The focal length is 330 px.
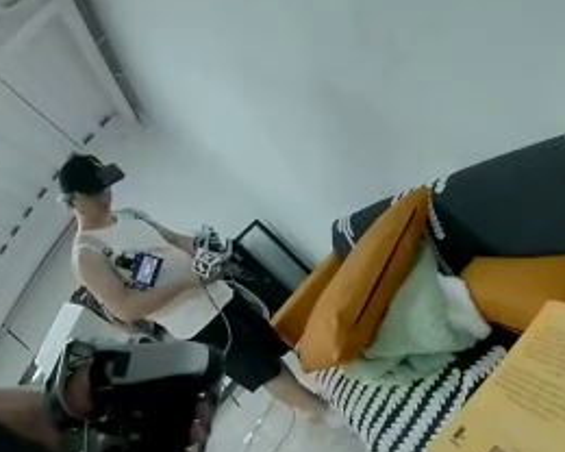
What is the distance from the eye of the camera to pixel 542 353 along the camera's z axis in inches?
10.09

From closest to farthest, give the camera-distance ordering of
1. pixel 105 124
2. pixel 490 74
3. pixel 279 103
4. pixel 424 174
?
1. pixel 490 74
2. pixel 424 174
3. pixel 279 103
4. pixel 105 124

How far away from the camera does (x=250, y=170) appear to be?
2280mm

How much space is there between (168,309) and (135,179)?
266.0cm

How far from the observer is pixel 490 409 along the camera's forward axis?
0.257m

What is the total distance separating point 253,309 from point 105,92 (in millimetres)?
2841

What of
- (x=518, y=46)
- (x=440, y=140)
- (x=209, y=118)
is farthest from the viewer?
(x=209, y=118)

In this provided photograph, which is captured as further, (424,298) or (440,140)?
(440,140)

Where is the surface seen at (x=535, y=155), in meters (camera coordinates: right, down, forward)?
(0.452, -0.162, 0.516)

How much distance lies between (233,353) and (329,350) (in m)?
0.815

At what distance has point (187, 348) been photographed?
0.670ft

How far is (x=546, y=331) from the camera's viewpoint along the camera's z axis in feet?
0.894

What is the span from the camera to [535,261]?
0.512 metres

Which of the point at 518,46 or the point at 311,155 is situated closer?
the point at 518,46

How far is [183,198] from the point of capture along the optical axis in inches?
145.14

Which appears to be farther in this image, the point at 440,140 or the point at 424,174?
the point at 424,174

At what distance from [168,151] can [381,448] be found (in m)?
3.647

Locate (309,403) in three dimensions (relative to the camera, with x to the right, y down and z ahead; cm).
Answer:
(11.2, 91.8, 156.8)

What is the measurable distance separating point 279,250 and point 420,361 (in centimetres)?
270.5

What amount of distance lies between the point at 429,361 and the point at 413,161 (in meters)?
0.561

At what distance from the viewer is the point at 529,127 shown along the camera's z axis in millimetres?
531

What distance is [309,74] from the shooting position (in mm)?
1020

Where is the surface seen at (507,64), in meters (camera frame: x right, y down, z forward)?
(0.364, -0.310, 0.497)
